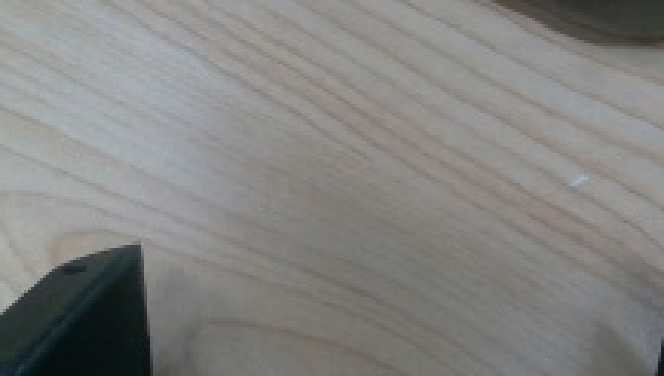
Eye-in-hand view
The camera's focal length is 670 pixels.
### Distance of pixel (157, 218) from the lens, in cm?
11.6

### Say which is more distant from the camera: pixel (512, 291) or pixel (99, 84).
pixel (99, 84)

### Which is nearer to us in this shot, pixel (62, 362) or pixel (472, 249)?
pixel (62, 362)

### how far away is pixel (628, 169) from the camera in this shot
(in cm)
12.1

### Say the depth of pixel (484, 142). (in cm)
12.4

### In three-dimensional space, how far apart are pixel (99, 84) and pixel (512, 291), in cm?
8.8

